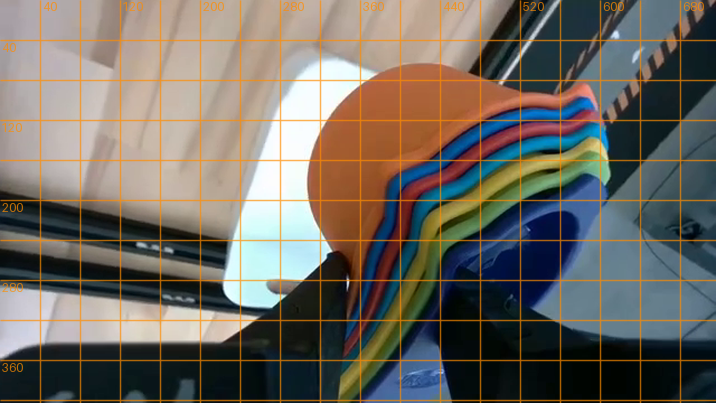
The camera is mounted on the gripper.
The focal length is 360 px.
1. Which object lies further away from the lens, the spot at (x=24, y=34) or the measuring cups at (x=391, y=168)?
The spot at (x=24, y=34).
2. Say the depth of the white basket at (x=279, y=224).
About 289 mm.
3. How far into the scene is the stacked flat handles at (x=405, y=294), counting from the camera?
About 84 mm.
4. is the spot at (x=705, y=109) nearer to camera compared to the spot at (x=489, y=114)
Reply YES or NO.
NO.
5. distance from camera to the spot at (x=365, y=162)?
About 99 mm.
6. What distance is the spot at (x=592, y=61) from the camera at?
About 1436 mm.
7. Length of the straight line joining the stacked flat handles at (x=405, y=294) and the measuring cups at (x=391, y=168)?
About 29 mm.
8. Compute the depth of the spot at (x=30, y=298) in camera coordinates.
About 311 mm.
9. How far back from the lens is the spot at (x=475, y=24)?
About 309 mm.
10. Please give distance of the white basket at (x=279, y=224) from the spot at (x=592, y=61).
About 1634 mm.
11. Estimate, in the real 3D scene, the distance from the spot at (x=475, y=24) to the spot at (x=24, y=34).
About 322 mm.
